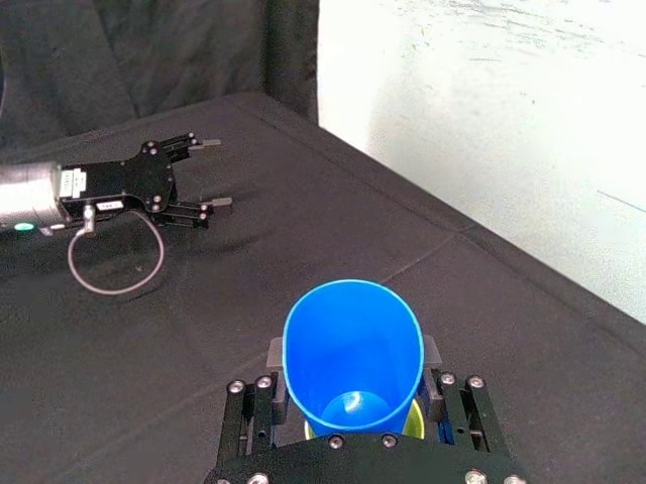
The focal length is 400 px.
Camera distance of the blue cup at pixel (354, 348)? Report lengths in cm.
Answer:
19.8 centimetres.
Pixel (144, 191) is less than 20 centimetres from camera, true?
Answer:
No.
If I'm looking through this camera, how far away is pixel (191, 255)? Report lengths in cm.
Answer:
45.4 centimetres.
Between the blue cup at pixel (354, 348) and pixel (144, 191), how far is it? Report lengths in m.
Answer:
0.267 metres.
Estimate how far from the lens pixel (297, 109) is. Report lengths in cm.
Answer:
90.8 centimetres.
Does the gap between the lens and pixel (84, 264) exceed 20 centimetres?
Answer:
Yes.
